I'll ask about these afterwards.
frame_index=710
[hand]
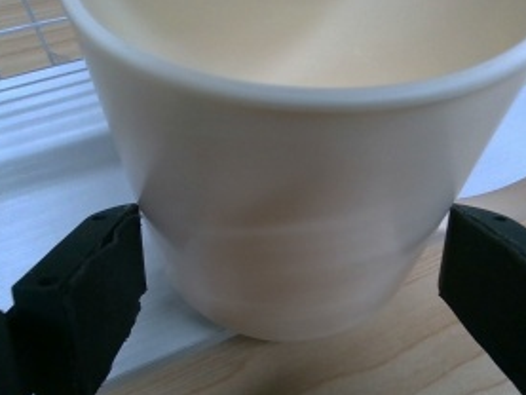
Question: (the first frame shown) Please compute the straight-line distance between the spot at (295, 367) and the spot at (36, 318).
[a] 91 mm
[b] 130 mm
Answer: [a] 91 mm

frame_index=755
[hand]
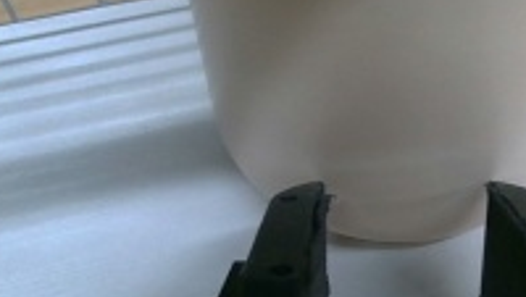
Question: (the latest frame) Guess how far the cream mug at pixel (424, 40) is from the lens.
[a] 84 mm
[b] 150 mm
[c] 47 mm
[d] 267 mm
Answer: [a] 84 mm

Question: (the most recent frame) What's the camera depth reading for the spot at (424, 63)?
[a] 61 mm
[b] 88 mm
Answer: [b] 88 mm

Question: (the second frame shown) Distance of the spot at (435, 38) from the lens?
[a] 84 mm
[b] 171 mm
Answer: [a] 84 mm

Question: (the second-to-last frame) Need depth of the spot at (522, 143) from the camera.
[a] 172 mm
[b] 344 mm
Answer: [a] 172 mm

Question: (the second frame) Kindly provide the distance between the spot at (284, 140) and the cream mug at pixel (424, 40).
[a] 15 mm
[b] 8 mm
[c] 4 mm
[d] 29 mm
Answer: [d] 29 mm

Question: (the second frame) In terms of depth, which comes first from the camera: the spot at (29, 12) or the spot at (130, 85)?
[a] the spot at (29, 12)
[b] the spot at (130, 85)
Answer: [b] the spot at (130, 85)

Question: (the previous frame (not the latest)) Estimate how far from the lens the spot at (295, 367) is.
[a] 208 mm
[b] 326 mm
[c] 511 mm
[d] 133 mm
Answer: [d] 133 mm

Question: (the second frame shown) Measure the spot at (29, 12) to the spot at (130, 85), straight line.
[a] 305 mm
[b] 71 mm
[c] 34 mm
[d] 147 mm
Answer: [b] 71 mm

